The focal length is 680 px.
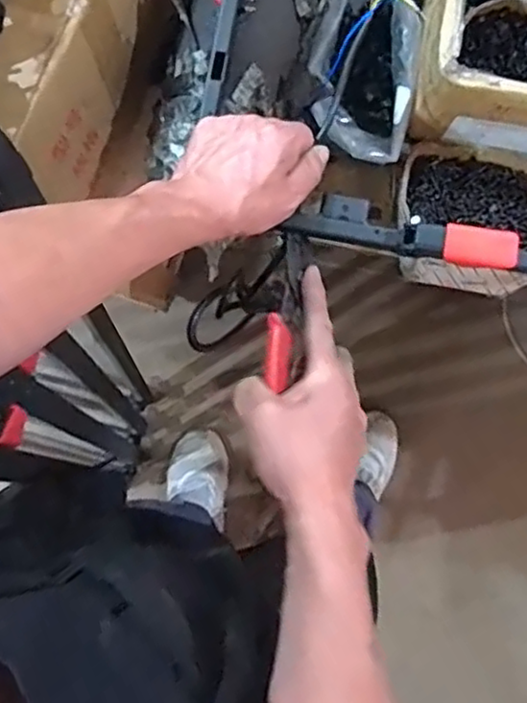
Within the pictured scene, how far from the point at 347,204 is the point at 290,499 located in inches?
9.03

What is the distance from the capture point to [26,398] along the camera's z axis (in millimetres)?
637

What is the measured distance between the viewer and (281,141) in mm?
500

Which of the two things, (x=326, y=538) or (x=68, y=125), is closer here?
(x=326, y=538)

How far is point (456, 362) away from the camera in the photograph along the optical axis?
1.44 meters

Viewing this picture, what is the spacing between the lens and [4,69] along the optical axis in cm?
52.4

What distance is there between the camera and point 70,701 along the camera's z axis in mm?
342

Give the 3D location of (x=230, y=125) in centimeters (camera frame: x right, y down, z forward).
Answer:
(-2.5, -17.7, 50.7)

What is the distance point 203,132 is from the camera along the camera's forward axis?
0.52 meters

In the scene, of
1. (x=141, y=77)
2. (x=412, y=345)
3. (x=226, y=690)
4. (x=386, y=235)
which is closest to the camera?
(x=226, y=690)

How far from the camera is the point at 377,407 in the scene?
4.670 ft

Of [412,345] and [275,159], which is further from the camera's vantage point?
[412,345]

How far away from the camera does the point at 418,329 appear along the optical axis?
1.44m

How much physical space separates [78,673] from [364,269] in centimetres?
115.4

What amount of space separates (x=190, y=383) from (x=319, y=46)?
0.88 m

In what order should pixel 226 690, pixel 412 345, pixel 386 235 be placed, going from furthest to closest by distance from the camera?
pixel 412 345 > pixel 386 235 > pixel 226 690

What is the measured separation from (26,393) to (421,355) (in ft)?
3.17

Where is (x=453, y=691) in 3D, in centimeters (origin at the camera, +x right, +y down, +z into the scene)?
(42.0, 71.6, 169.2)

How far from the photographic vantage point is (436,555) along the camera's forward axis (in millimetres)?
1467

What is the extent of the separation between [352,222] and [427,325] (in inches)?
36.39

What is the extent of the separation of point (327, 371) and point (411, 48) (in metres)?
0.39

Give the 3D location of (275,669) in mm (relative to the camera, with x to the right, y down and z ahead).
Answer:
(8, 182, 460)

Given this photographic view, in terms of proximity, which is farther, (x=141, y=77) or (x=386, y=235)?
(x=141, y=77)
